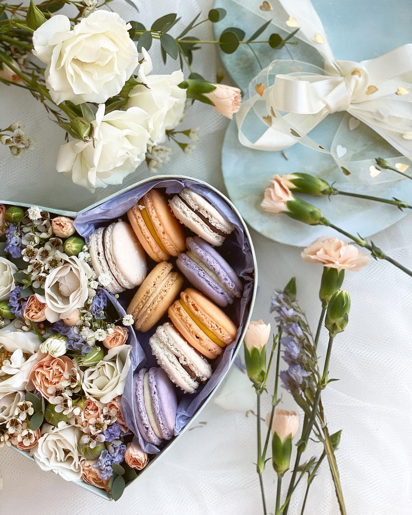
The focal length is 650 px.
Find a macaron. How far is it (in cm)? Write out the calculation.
Location: (154, 405)
Edges: (151, 367), (158, 444)
Size in the image = sqrt((158 - 151)^2 + (444 - 367)^2) = 77 px
Physical size: about 4.4 cm
Depth = focal length * physical size / size in the image = 650 * 4.4 / 77 = 37.1 cm
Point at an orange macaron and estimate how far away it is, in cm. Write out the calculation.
Location: (156, 226)
Edges: (142, 196), (170, 255)
Size in the image = sqrt((170 - 142)^2 + (255 - 196)^2) = 65 px
Physical size: about 3.9 cm
Depth = focal length * physical size / size in the image = 650 * 3.9 / 65 = 39.0 cm
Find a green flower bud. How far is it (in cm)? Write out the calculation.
Location: (308, 184)
Edges: (281, 177), (337, 192)
Size in the image = sqrt((337 - 281)^2 + (192 - 177)^2) = 58 px
Physical size: about 3.7 cm
Depth = focal length * physical size / size in the image = 650 * 3.7 / 58 = 41.5 cm
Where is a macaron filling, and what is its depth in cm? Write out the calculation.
Location: (151, 226)
Edges: (138, 201), (168, 254)
Size in the image = sqrt((168 - 138)^2 + (254 - 201)^2) = 61 px
Physical size: about 3.6 cm
Depth = focal length * physical size / size in the image = 650 * 3.6 / 61 = 38.4 cm
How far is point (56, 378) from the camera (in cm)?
36.1
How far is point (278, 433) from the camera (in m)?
0.389
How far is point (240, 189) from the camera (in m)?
0.436
